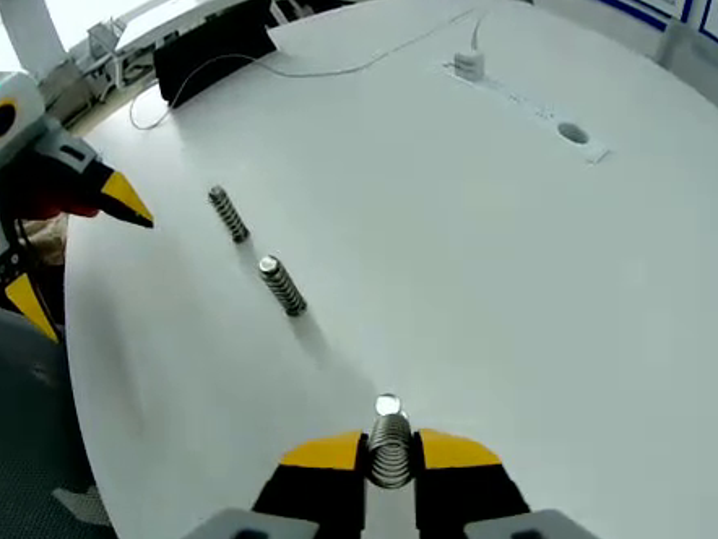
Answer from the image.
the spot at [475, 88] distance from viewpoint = 38.2 centimeters
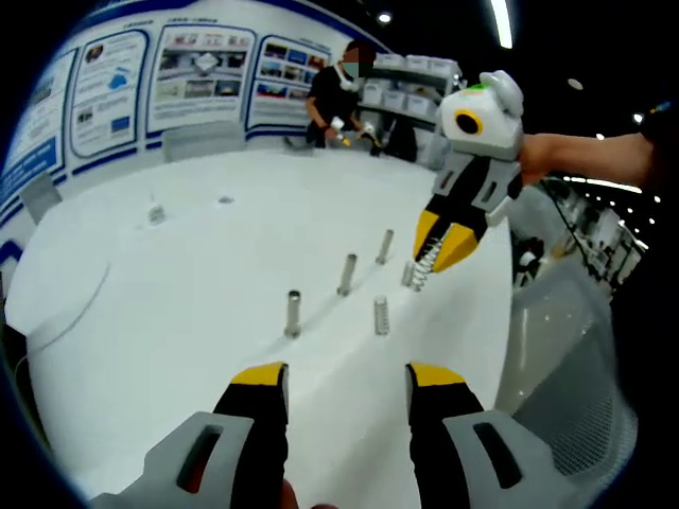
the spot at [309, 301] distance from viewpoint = 26.8 centimeters
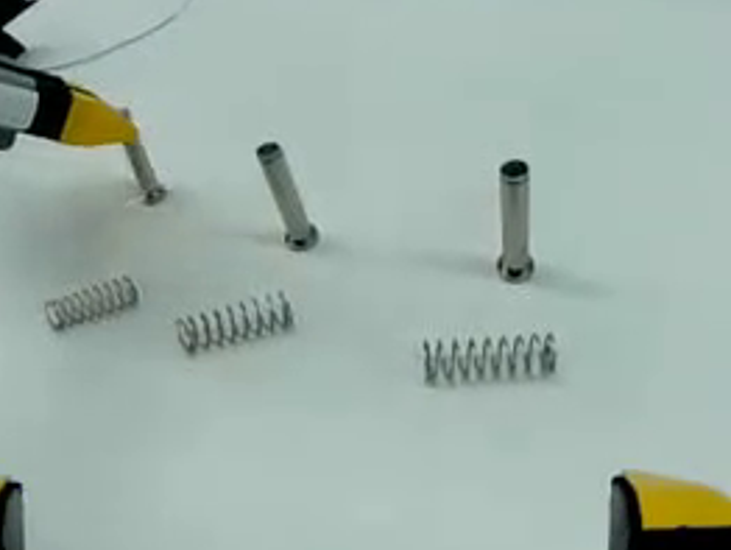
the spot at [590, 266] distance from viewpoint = 24.7 centimeters
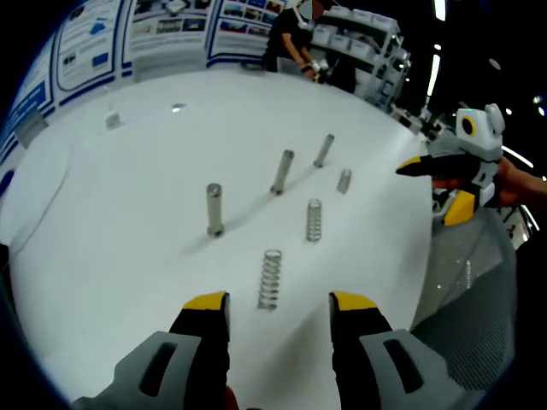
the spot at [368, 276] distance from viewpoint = 17.4 centimeters
